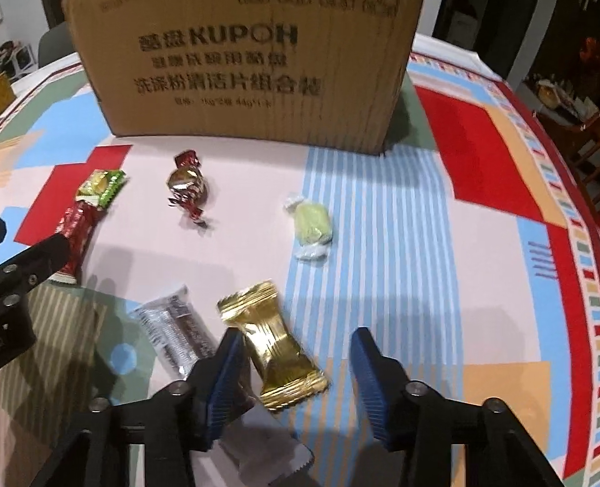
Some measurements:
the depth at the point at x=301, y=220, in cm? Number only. 15.8
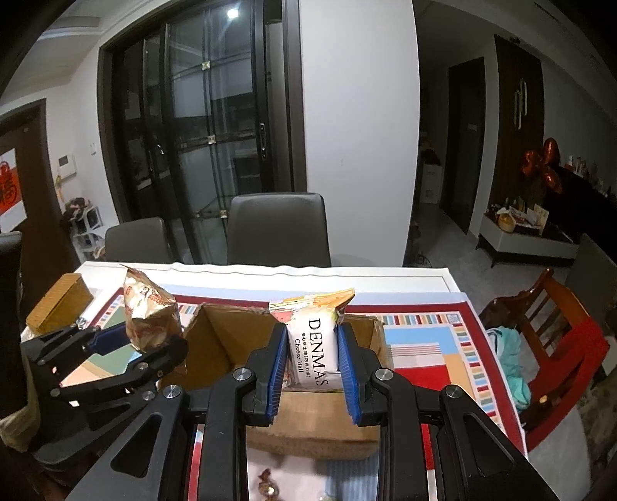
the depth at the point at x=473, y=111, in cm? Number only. 179.6
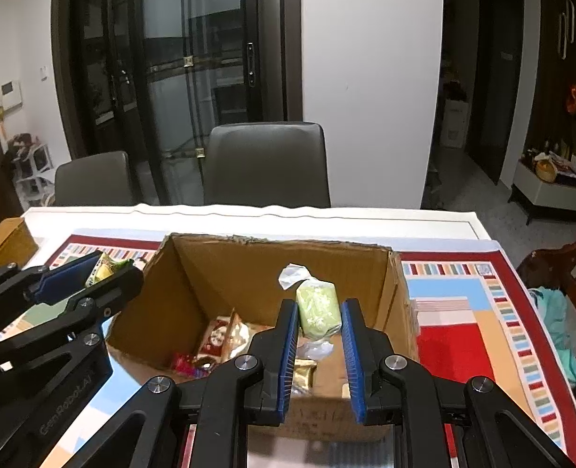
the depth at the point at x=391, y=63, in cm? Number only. 99.0
